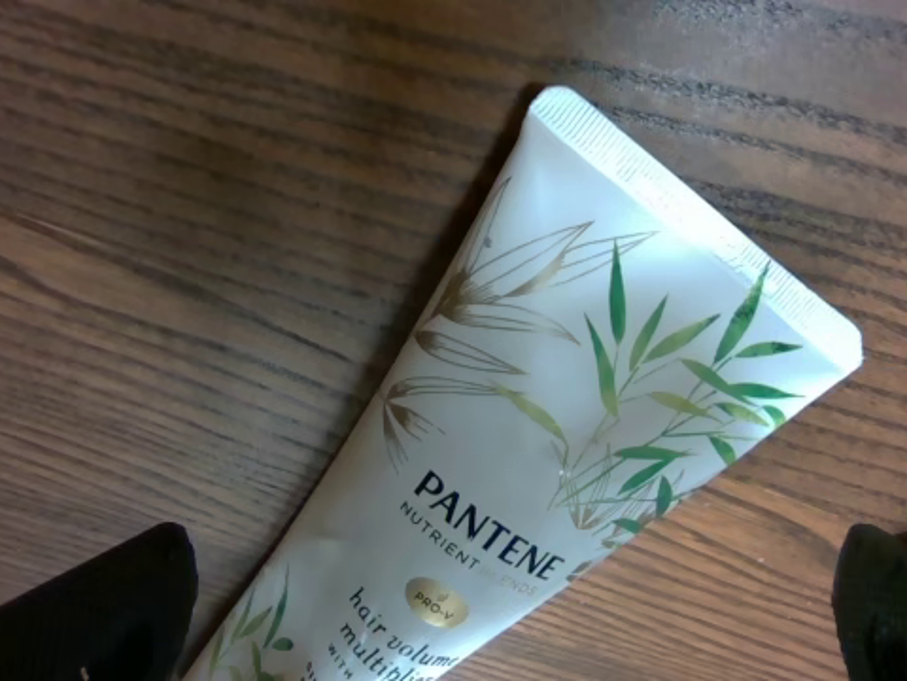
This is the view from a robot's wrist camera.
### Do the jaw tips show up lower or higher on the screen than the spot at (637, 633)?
higher

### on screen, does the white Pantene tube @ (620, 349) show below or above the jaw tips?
above

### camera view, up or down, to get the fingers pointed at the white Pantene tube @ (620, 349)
up

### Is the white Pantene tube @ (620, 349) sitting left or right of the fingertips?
right

